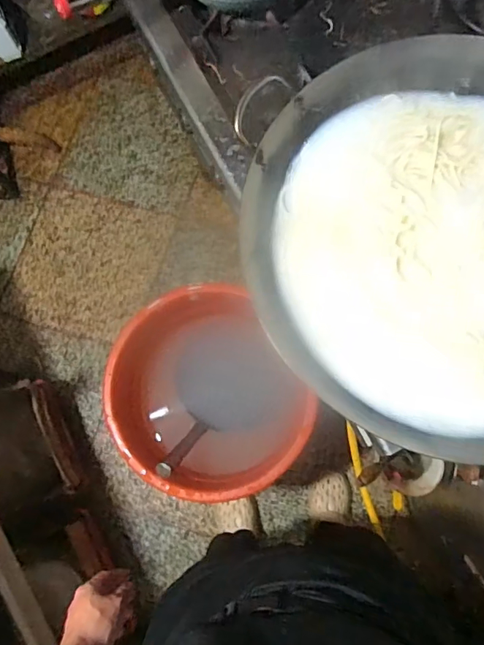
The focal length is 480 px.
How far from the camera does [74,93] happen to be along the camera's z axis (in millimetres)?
1710

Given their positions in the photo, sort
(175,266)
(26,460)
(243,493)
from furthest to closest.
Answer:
(175,266)
(26,460)
(243,493)

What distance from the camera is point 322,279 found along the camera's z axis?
0.602 meters

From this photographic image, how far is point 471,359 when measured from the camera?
0.559 metres

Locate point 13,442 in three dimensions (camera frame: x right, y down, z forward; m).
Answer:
(-0.565, 0.302, 1.208)

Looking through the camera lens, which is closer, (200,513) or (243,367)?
(243,367)

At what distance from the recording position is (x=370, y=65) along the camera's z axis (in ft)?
2.075

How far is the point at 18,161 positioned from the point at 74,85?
1.121 ft

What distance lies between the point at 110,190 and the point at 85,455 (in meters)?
0.847

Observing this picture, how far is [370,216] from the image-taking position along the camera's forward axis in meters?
0.620

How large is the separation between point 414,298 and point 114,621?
1.802 ft

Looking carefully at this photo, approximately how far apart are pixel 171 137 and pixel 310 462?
116.0 cm

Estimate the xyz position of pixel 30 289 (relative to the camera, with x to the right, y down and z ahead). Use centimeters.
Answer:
(-66.4, -10.1, 155.3)

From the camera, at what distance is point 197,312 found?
3.831ft

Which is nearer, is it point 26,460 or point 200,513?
point 26,460

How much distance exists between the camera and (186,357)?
3.925 ft

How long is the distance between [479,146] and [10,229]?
1.446 metres

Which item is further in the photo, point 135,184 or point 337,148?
point 135,184

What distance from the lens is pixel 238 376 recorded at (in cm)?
125.3

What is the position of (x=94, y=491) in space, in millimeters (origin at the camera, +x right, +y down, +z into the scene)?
(-421, 488, 1380)

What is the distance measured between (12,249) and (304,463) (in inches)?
45.10

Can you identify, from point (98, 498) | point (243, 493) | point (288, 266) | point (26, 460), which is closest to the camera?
point (288, 266)

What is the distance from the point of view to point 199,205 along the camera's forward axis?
5.140 feet
